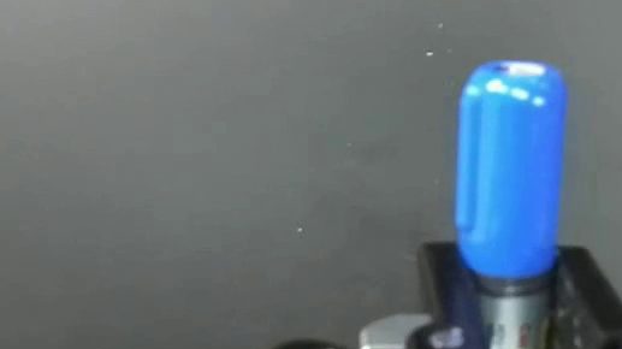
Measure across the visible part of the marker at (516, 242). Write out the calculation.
Actual span ≈ 1.8 cm
Opposite edges: (457, 239), (557, 245)
Span in the image = √((557 − 457)² + (245 − 239)²) = 100 px
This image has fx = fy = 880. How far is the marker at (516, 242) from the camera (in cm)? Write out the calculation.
Distance from the camera = focal length × actual span ÷ span in the image = 880 × 1.8 ÷ 100 = 15.8 cm
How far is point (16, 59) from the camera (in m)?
0.390
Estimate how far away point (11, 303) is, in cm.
39.8
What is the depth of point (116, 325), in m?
0.396
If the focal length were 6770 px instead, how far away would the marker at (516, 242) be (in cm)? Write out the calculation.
Distance from the camera = focal length × actual span ÷ span in the image = 6770 × 1.8 ÷ 100 = 121.9 cm
